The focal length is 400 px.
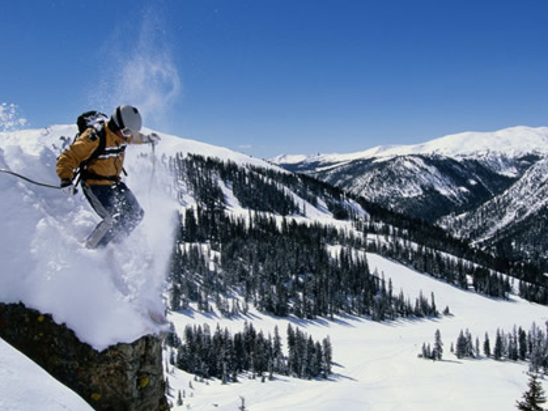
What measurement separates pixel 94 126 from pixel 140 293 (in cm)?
376

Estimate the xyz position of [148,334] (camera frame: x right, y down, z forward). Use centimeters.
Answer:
(-266, 275, 871)

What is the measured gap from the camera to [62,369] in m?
7.64

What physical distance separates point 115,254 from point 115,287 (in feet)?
3.03

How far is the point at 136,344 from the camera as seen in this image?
8483mm

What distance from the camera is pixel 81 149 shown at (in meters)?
8.51

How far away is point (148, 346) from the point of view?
877cm

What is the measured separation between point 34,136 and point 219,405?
62639 millimetres

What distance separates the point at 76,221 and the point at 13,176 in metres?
1.54

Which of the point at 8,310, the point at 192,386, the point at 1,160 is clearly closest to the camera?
the point at 8,310

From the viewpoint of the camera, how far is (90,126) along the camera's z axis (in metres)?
8.94

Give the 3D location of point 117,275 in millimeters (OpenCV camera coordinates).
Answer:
(-3361, 1511, 8859)

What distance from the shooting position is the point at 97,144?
28.7 ft

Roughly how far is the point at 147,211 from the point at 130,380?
4.86m

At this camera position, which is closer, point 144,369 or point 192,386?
point 144,369

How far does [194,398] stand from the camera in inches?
2620

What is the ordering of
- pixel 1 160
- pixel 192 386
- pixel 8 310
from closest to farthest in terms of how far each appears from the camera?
pixel 8 310
pixel 1 160
pixel 192 386

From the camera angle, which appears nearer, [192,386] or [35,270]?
[35,270]

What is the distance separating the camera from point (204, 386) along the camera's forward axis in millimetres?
74410

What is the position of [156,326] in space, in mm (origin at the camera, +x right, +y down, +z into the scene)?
(-2584, 2680, 9030)

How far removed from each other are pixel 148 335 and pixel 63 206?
11.8 ft

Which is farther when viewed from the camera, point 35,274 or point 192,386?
point 192,386

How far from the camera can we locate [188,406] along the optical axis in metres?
62.2
